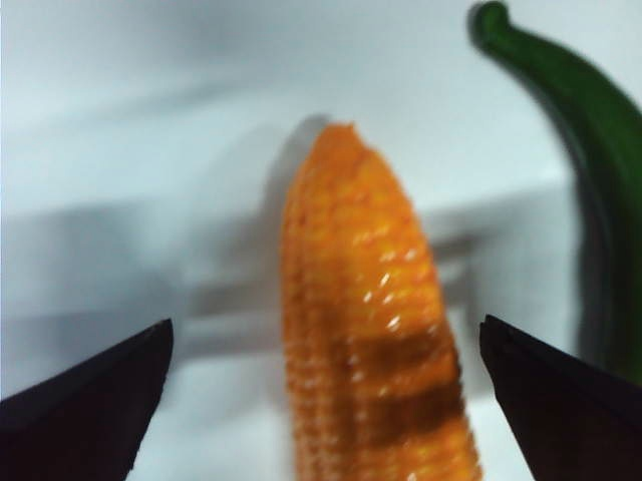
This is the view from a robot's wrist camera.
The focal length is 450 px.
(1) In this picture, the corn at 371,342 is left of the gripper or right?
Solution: Right.
